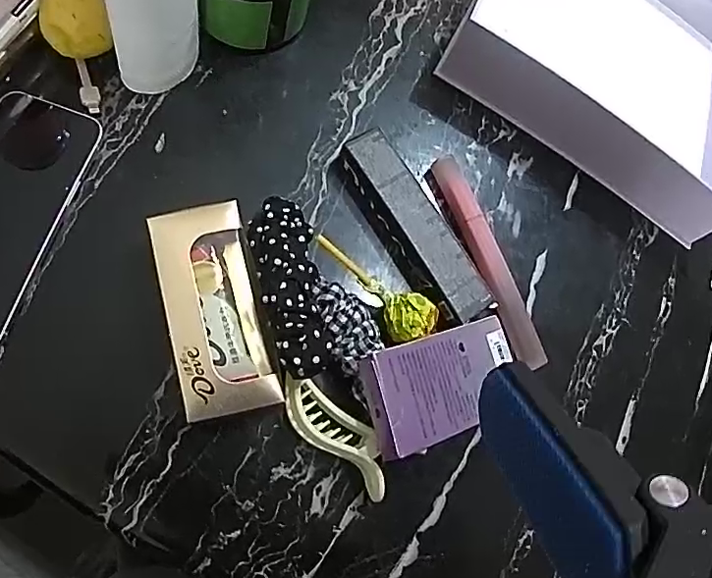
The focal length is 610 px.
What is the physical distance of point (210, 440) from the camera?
285 mm

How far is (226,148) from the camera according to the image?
32.3 centimetres

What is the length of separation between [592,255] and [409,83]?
15.9 cm

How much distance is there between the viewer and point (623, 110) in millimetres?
397

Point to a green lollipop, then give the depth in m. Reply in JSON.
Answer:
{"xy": [410, 313], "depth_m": 0.302}

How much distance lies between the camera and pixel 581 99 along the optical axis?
32.6 cm

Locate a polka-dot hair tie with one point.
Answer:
[307, 297]

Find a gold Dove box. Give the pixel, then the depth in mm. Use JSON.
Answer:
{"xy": [214, 308], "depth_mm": 263}

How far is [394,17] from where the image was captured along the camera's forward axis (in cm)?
37.4

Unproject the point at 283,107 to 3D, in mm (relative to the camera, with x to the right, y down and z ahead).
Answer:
(-41, -105, 337)

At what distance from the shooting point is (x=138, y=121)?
0.315 meters

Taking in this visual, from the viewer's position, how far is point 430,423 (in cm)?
27.7

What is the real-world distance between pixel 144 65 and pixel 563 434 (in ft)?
0.932

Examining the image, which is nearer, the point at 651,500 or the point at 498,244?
the point at 651,500

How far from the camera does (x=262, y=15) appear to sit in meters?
0.307

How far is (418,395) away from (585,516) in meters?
0.196

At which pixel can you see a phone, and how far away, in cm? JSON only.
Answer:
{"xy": [1, 220], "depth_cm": 27.9}

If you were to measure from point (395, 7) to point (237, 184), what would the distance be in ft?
0.564

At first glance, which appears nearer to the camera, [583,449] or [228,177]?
[583,449]

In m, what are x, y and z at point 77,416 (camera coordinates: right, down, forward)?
(-0.134, 0.067, 0.272)

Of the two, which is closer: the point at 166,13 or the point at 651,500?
the point at 651,500
